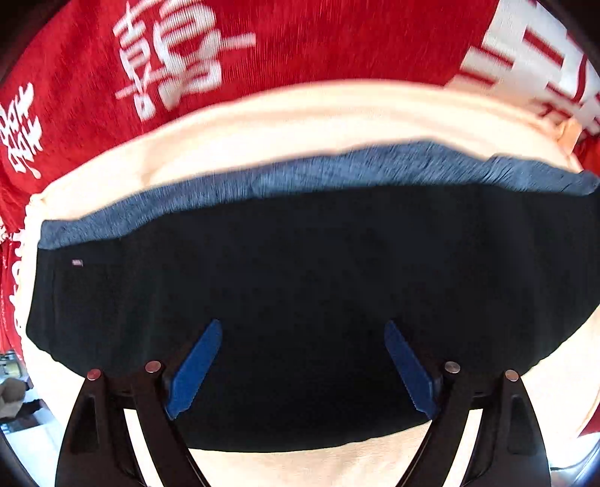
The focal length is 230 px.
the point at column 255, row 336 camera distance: 5.6 inches
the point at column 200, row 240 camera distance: 6.7 inches
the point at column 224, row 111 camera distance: 6.3 inches
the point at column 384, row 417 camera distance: 4.4 inches
